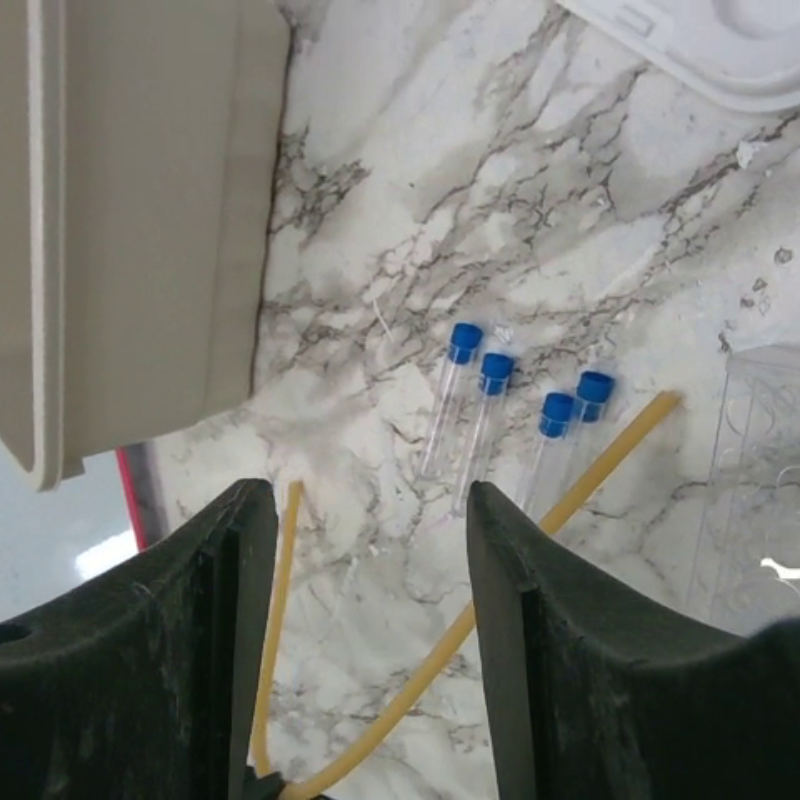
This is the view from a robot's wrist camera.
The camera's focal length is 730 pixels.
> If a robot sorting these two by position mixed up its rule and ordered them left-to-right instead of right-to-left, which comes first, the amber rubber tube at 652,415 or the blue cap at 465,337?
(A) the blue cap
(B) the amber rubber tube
(A) the blue cap
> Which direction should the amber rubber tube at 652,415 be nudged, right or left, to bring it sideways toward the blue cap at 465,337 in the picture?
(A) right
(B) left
(B) left
